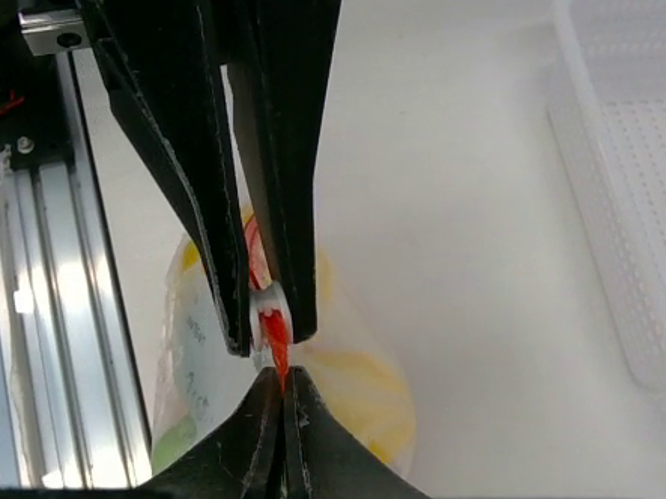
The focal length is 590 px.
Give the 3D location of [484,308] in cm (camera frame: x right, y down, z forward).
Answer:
(12.1, 4.8, 47.5)

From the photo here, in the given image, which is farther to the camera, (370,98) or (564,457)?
(370,98)

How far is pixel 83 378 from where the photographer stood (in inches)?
16.46

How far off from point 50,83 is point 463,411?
17.24 inches

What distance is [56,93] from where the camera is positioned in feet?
1.651

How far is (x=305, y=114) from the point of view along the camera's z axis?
4.61 inches

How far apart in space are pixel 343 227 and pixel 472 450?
0.658ft

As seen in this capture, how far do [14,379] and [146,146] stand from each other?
34.4cm

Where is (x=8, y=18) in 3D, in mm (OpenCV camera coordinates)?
(-236, -167, 425)

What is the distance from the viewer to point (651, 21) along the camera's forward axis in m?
0.522

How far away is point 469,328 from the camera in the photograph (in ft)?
1.531

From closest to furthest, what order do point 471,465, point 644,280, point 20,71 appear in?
point 644,280, point 471,465, point 20,71

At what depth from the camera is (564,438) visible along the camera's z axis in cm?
43.8

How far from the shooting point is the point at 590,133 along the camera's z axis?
0.446 m

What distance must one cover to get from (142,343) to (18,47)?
0.258 m

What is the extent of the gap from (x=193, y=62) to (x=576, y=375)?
17.09 inches

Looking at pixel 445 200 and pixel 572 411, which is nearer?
pixel 572 411

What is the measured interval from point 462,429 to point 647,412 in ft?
0.481

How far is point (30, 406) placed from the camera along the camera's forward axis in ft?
1.328

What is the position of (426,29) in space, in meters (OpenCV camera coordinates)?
(0.089, -0.211, 0.591)

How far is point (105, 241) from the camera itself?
467 millimetres

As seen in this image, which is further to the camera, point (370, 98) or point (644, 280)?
point (370, 98)

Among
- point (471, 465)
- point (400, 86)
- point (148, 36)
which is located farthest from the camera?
point (400, 86)
